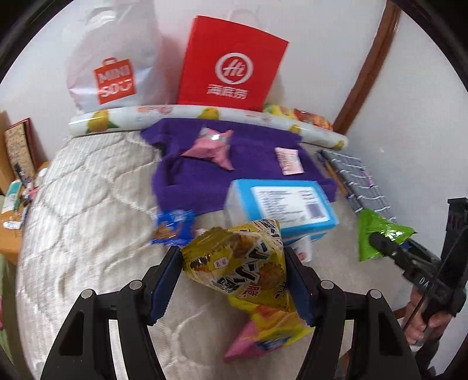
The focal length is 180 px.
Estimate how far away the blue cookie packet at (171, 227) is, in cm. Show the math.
Physical span ≈ 4.6 cm
Edge pixels: (155, 226), (194, 229)
Apparent span = √((194 − 155)² + (229 − 226)²) = 39 px
Depth = focal length × physical span ÷ apparent span = 180 × 4.6 ÷ 39 = 21.2 cm
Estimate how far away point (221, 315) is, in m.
0.179
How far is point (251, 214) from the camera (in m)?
0.208
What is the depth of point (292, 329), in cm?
13.6
